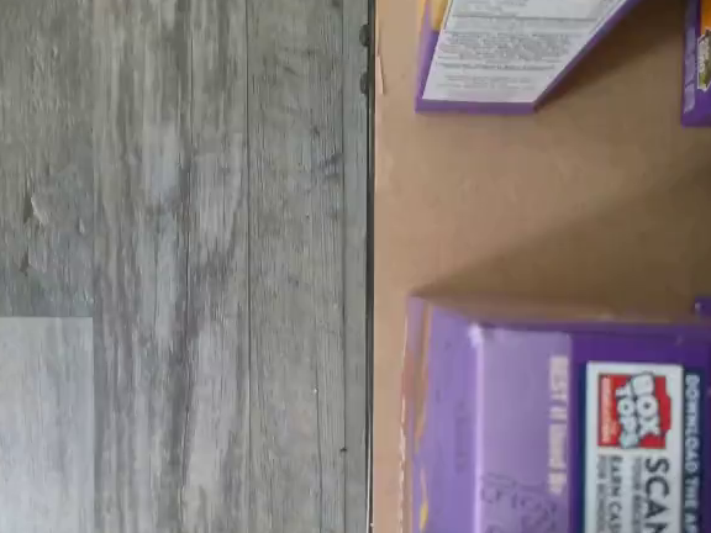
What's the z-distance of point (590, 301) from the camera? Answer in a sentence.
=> The distance from the camera to point (590, 301) is 29.7 centimeters.
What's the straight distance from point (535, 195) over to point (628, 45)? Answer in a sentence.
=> Taking depth into account, point (535, 195) and point (628, 45) are 6.9 centimeters apart.
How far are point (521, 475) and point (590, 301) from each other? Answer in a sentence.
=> The vector from point (521, 475) to point (590, 301) has a length of 21.1 centimeters.
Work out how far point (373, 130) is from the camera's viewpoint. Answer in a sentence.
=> As far as I can tell, point (373, 130) is 30.5 centimeters from the camera.
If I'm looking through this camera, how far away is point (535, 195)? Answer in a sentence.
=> Point (535, 195) has a depth from the camera of 29.8 centimeters.
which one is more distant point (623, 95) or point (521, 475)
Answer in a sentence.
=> In terms of distance to the camera, between point (623, 95) and point (521, 475) the larger belongs to point (623, 95).
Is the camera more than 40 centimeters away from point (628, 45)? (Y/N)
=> N.
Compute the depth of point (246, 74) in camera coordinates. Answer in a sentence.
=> Relative to the camera, point (246, 74) sits at a depth of 37.2 centimeters.
